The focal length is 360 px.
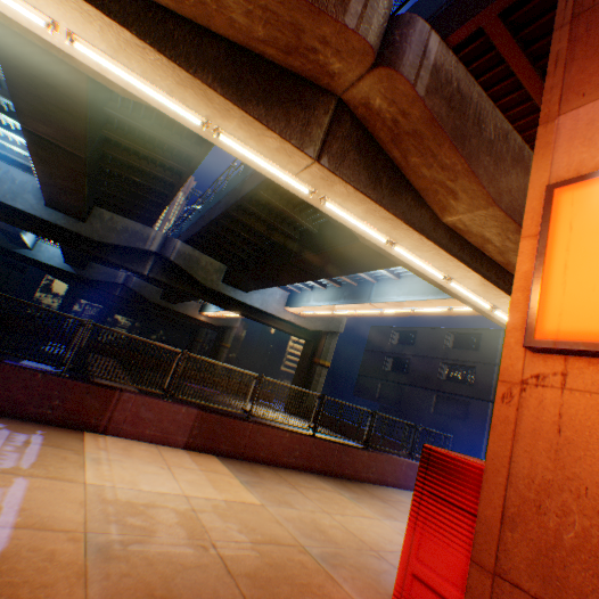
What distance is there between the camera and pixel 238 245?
73.2 feet

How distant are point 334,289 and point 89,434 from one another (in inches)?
693

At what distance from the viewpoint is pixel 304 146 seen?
6660mm

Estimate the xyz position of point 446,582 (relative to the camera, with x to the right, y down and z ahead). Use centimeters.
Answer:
(132, 250, 327)

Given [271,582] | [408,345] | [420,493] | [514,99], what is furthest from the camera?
[408,345]

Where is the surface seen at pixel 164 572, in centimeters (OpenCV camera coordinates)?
(-140, 285, 409)

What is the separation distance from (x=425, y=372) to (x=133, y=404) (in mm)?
30903

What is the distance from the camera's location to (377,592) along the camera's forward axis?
496cm

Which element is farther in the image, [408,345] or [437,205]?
[408,345]

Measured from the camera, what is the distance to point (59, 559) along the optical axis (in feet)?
12.5

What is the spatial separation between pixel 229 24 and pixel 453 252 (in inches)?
258

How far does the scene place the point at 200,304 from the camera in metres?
52.3

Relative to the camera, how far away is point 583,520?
8.12 ft

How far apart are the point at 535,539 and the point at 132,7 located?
782 centimetres

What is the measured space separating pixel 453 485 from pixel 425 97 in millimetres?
6160

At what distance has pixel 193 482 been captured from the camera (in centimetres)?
711

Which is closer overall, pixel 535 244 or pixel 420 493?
pixel 535 244

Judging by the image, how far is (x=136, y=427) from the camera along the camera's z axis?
28.9ft

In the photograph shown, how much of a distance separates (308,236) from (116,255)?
583 inches

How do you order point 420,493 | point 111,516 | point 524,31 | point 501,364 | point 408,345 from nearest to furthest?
point 501,364 < point 420,493 < point 111,516 < point 524,31 < point 408,345

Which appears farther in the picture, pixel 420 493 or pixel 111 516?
pixel 111 516

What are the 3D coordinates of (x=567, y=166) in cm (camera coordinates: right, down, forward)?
(276, -137, 349)

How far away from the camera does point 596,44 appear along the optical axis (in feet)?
12.2
